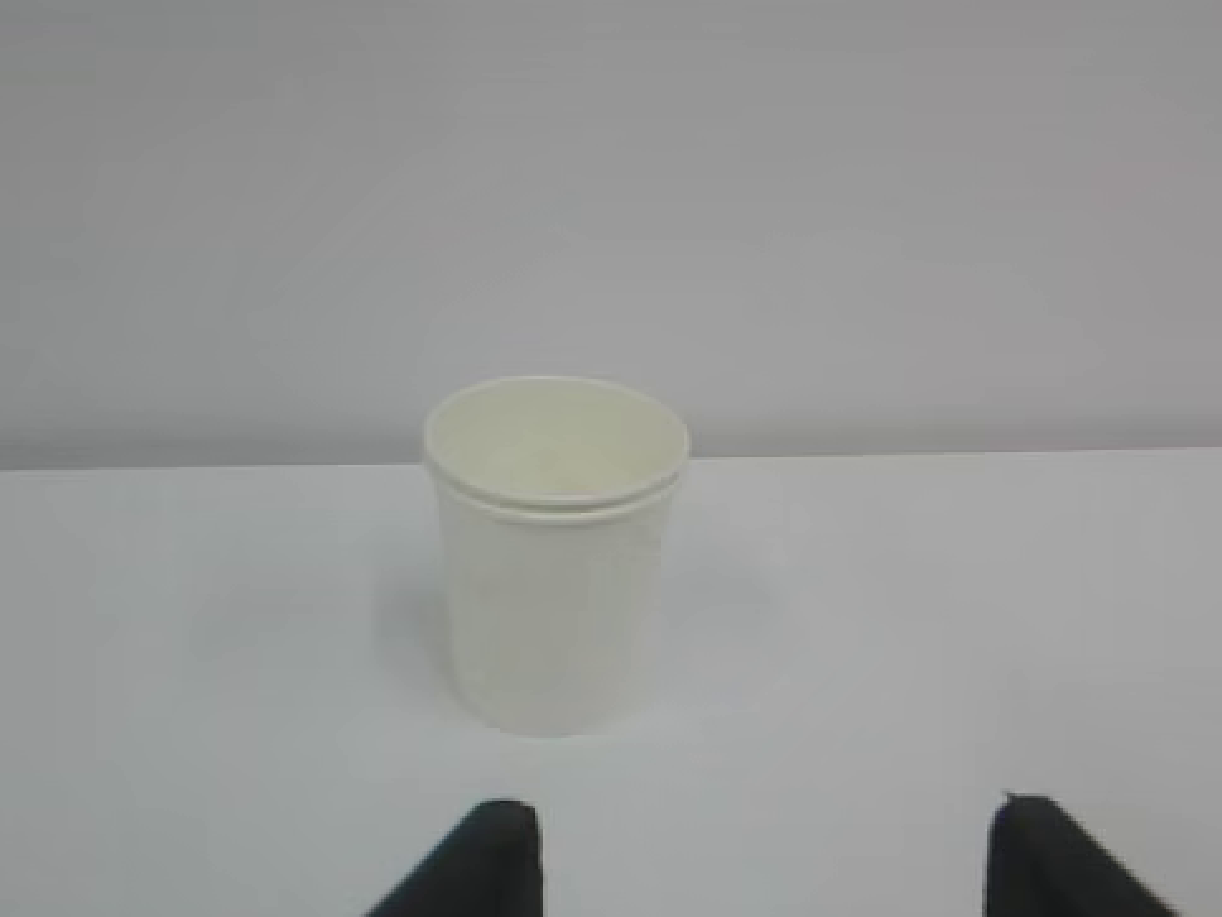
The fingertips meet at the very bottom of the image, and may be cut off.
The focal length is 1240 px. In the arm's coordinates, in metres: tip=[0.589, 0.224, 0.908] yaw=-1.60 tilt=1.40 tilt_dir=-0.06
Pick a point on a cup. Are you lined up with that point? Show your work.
Cup: at (556, 554)
Going straight down, the gripper lands: below the image
Error right in the image ≈ -0.038 m
Error up in the image ≈ 0.185 m
Image right, in the arm's axes = (cos(yaw), sin(yaw)) = (cos(-1.60), sin(-1.60)) = (-0.029, -1.000)
Image up, in the arm's axes = (-sin(yaw), cos(yaw)) = (1.000, -0.029)
Move = error right × image right + error up × image up = -0.038 × (-0.029, -1.000) + 0.185 × (1.000, -0.029) = (0.186, 0.033) m
Goal = tip + move = (0.589, 0.224) + (0.186, 0.033) = (0.775, 0.257) m
Length of the move = √(0.186² + 0.033²) = 0.189 m
Lined up (within 0.02 m)? 0.189 ≥ 0.02, so no
